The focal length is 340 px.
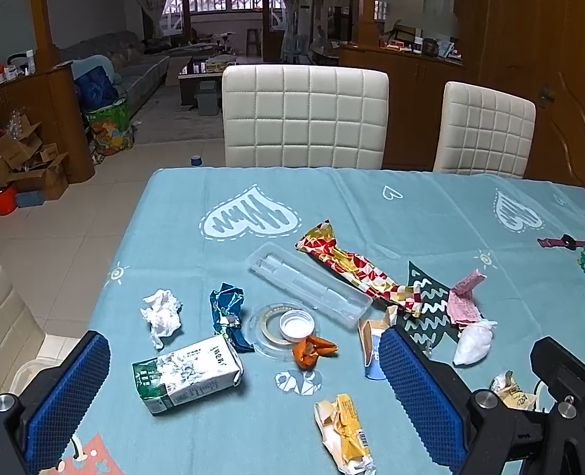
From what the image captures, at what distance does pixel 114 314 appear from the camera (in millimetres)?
387

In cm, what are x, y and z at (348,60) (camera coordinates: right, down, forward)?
(37.2, -107.3, 183.4)

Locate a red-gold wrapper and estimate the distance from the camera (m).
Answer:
(359, 272), 0.471 m

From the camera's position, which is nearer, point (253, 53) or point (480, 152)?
point (480, 152)

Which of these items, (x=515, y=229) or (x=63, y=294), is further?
(x=63, y=294)

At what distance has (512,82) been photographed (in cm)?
156.6

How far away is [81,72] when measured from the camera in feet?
6.82

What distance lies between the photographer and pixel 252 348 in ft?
1.21

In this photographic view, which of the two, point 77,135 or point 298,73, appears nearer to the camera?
point 298,73

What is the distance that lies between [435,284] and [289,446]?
1.035ft

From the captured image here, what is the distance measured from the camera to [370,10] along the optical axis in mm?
1681

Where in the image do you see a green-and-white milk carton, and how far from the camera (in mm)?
(188,374), 302 mm

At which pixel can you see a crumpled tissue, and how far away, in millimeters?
[162, 311], 373 millimeters

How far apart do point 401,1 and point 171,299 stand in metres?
2.51

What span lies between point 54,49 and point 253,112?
6.203 ft

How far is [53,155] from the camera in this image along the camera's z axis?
1789 millimetres

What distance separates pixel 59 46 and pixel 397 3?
3404 mm

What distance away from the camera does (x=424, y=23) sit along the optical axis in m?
1.92

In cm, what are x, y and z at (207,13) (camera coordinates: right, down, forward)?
(-132.1, -387.7, 472.6)

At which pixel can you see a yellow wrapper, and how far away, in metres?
(345, 434), 0.282 metres

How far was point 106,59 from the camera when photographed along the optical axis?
86.19 inches
